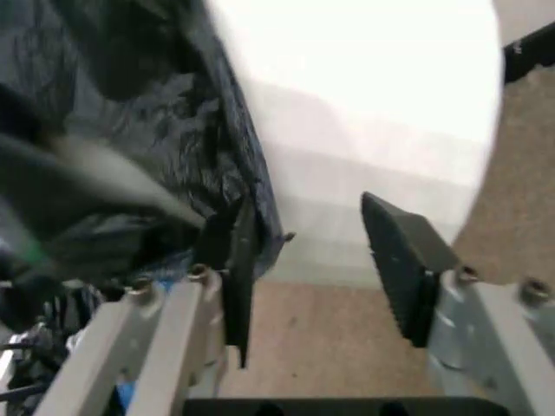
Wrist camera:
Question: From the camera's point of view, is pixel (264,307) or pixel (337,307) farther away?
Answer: Pixel (264,307)

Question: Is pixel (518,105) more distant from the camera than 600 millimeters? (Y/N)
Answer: N

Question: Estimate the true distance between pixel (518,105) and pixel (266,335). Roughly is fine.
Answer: 556 millimeters

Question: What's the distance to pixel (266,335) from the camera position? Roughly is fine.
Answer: 626 millimeters

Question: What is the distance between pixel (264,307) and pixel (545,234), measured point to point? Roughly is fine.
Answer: 507 millimeters

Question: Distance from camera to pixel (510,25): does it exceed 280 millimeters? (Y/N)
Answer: Y

